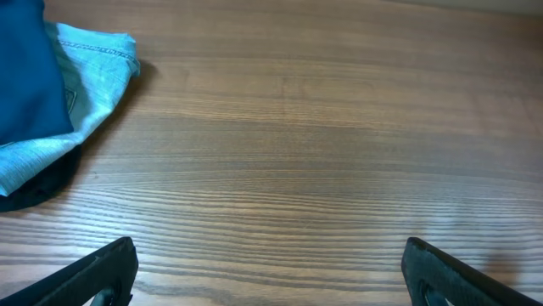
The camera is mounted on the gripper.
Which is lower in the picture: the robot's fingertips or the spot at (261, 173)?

the robot's fingertips

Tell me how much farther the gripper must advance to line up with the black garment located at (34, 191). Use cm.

20.0 centimetres

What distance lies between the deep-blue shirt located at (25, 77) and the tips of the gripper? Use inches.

15.4 inches

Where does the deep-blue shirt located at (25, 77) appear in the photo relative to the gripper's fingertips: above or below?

above

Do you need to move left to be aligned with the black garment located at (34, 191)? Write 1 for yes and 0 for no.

1

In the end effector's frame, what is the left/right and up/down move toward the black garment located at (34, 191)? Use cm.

left: 28.3 centimetres / down: 11.1 centimetres

